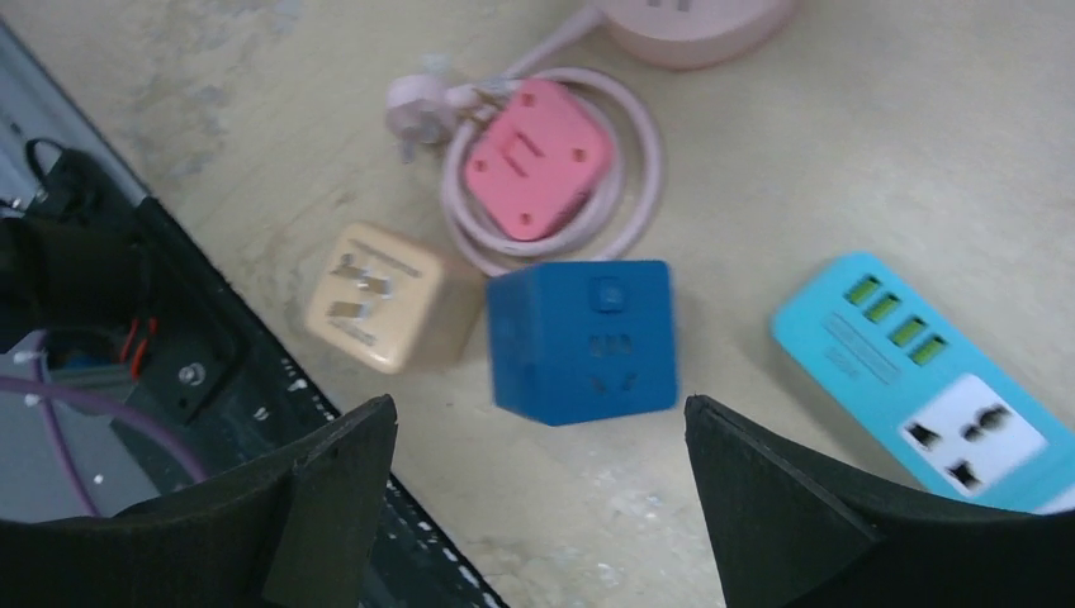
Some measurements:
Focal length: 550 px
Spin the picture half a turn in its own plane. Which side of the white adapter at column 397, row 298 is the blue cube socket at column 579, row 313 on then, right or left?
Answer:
left
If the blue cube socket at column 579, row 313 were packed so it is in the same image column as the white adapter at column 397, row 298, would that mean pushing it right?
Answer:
no
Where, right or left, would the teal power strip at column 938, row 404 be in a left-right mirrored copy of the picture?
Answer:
left
